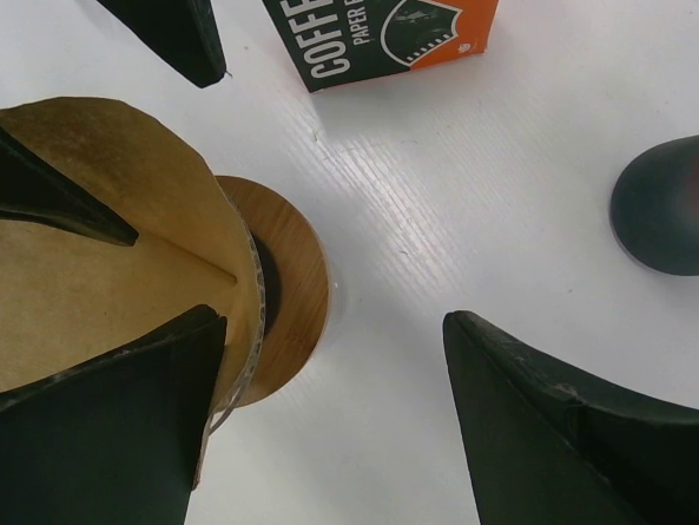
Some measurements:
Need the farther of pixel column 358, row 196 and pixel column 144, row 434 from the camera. pixel column 358, row 196
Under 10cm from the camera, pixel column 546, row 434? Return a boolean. true
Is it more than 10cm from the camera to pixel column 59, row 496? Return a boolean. false
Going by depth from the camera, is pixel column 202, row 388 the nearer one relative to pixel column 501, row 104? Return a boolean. true
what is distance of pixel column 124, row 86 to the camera 36.2cm
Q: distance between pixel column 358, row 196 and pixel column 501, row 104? 12.1cm
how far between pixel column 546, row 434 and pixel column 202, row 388 8.7cm
